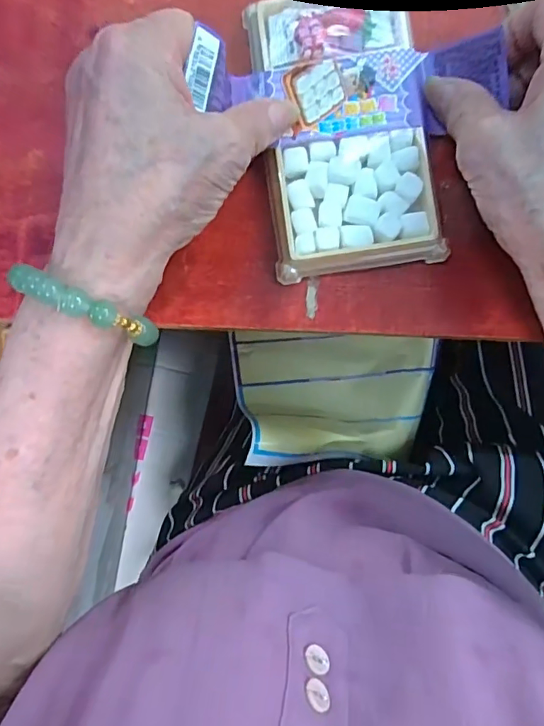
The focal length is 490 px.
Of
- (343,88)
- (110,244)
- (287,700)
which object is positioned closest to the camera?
(110,244)

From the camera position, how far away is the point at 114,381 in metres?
0.203

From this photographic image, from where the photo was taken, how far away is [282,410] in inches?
15.01

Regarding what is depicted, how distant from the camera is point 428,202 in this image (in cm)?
22.7

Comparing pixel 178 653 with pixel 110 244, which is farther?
pixel 178 653

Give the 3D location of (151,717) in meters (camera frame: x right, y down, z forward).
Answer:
(-0.043, 0.128, 0.177)

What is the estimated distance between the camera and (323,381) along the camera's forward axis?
1.306 feet

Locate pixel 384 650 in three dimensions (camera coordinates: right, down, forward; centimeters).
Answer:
(5.0, 12.8, 22.0)

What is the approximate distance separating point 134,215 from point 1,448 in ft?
0.317

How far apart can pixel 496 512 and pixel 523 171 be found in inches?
10.05

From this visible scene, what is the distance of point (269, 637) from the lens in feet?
0.703

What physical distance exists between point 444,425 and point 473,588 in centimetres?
21.3

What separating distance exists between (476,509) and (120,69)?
0.336m

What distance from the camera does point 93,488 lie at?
0.212 m

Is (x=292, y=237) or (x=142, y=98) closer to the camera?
(x=142, y=98)

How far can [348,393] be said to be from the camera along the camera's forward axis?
15.42 inches

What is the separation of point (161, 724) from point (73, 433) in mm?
109

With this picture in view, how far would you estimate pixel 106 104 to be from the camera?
170mm

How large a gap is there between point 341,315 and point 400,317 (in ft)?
0.092

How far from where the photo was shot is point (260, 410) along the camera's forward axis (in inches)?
14.88

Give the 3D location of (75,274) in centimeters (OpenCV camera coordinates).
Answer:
(-6.8, -3.1, 17.1)

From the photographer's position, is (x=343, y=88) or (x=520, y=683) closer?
(x=520, y=683)

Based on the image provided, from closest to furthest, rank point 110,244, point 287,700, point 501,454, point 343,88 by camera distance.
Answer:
point 110,244 → point 287,700 → point 343,88 → point 501,454
